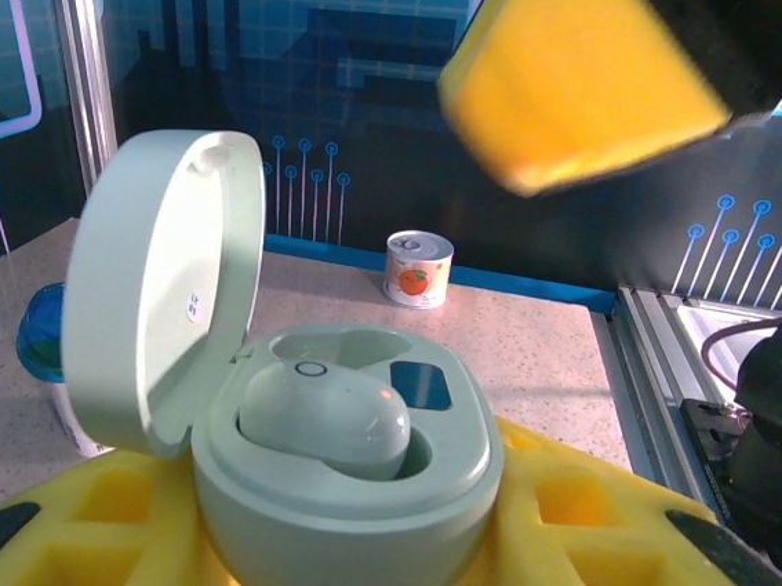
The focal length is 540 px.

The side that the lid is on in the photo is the left.
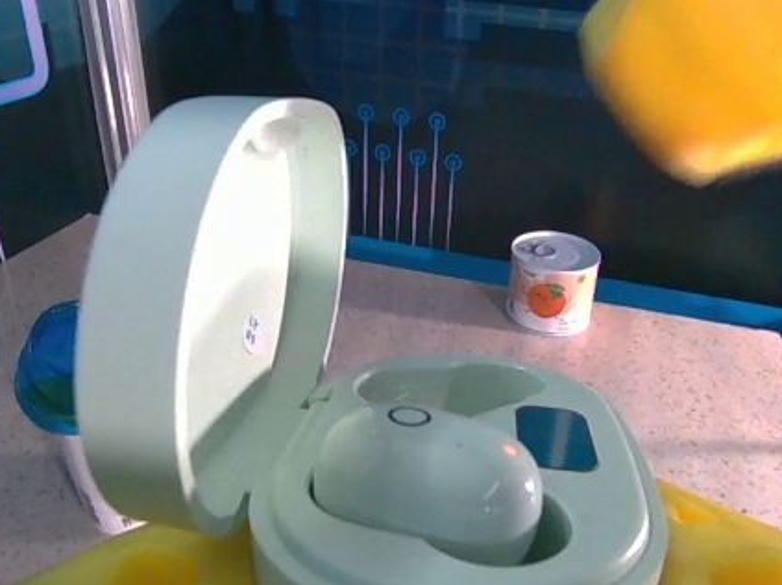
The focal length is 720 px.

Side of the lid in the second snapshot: left.
